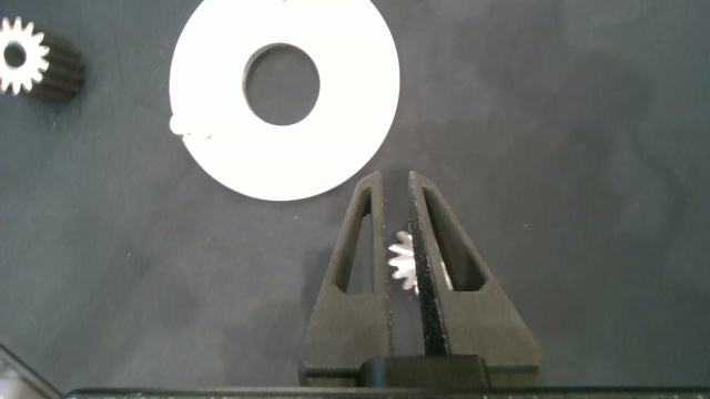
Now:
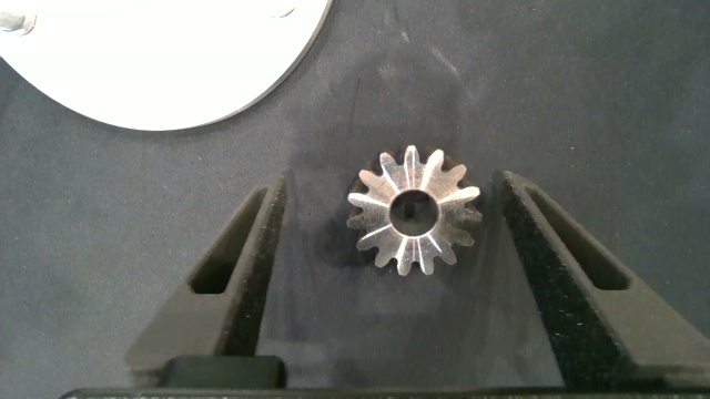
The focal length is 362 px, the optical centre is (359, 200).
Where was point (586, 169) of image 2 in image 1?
[533, 240]
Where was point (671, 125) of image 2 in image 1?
[582, 217]
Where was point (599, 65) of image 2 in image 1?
[538, 180]
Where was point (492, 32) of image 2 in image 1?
[476, 158]
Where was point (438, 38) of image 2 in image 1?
[446, 159]
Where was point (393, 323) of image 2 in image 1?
[410, 335]
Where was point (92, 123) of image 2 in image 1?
[232, 192]
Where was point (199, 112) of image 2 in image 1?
[302, 191]
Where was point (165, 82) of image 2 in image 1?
[285, 173]
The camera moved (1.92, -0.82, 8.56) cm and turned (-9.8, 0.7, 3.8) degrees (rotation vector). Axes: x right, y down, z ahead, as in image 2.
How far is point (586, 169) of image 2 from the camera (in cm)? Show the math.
Same point in image 1: (533, 240)
Lens distortion: small
Without the rotation = (533, 240) rotated by (9.8, -0.7, -3.8) degrees = (528, 166)
Disparity in x = 528 - 586 = -58 px
Pixels from centre = 528 - 359 = 169 px
Depth = (focal length * move right - pixels from centre * move ahead) / disparity = (362 * 1.92 - 169 * 8.56) / (-58) = (695.04 - 1446.64) / (-58) = -751.6 / (-58) = 13.0 cm
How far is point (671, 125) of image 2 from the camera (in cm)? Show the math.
Same point in image 1: (582, 217)
Lens distortion: small
Without the rotation = (582, 217) rotated by (9.8, -0.7, -3.8) degrees = (577, 140)
Disparity in x = 577 - 671 = -94 px
Pixels from centre = 577 - 359 = 218 px
Depth = (focal length * move right - pixels from centre * move ahead) / disparity = (362 * 1.92 - 218 * 8.56) / (-94) = (695.04 - 1866.08) / (-94) = -1171.04 / (-94) = 12.5 cm
